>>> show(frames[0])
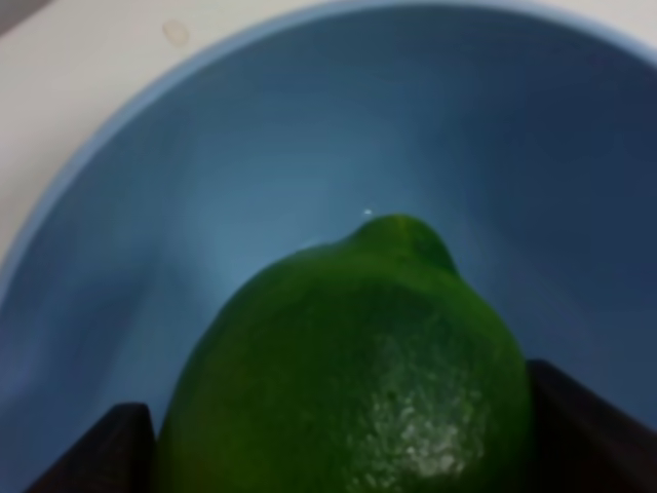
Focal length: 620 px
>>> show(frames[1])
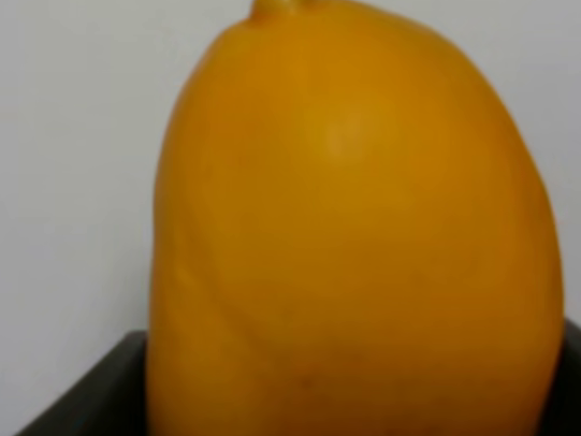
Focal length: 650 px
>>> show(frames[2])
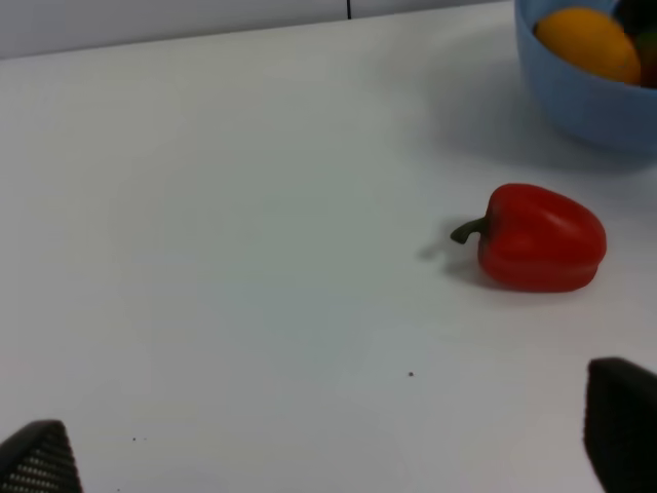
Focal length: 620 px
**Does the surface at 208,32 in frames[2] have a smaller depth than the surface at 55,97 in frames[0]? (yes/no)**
no

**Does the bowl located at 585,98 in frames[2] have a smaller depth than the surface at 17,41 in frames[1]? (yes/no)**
no

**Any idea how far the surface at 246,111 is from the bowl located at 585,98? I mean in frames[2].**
approximately 31 cm

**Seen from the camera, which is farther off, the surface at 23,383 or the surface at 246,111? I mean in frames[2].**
the surface at 246,111

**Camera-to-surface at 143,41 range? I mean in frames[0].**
approximately 25 cm

